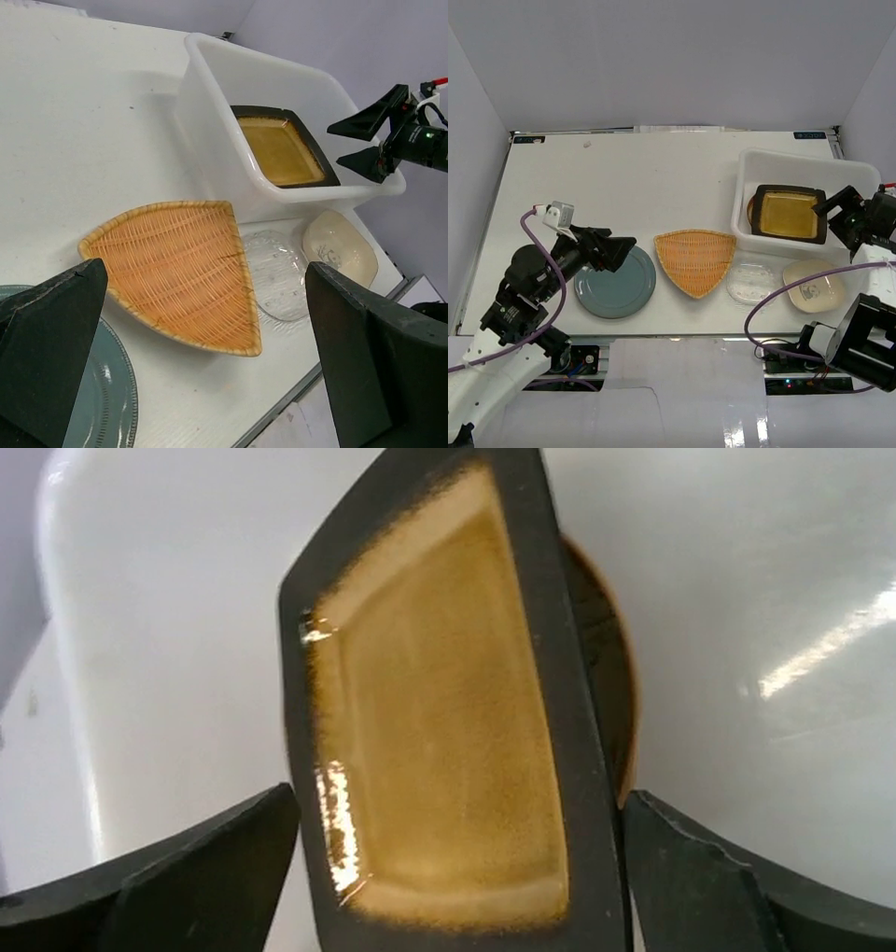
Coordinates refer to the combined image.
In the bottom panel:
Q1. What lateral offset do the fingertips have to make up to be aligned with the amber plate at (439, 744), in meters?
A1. left 0.011

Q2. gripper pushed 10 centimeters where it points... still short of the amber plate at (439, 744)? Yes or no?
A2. No

